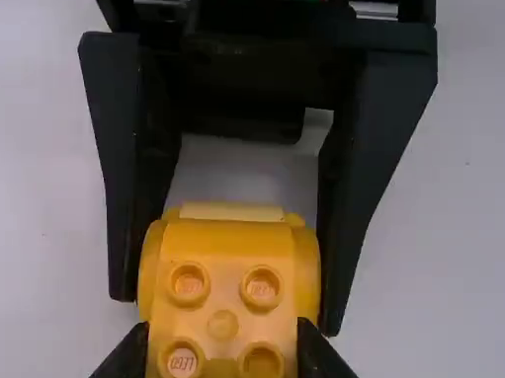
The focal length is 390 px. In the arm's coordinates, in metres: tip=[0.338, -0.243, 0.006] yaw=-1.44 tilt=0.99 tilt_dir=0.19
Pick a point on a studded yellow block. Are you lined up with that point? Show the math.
Studded yellow block: pixel (228, 279)
Where the gripper would land if lowered vertically: (220, 341)
Error right in the picture ≈ 0.003 m
Error up in the picture ≈ 0.013 m
Picture right, in the arm's axes = (cos(yaw), sin(yaw)) = (cos(-1.44), sin(-1.44)) = (0.130, -0.991)
Picture up, in the arm's axes = (-sin(yaw), cos(yaw)) = (0.991, 0.130)
Move = error right × picture right + error up × picture up = 0.003 × (0.130, -0.991) + 0.013 × (0.991, 0.130) = (0.013, -0.001) m
Goal = tip + move = (0.338, -0.243) + (0.013, -0.001) = (0.351, -0.244) m
Length of the move = √(0.013² + (-0.001)²) = 0.013 m
Lined up (within 0.02 m)? 0.013 < 0.02, so yes
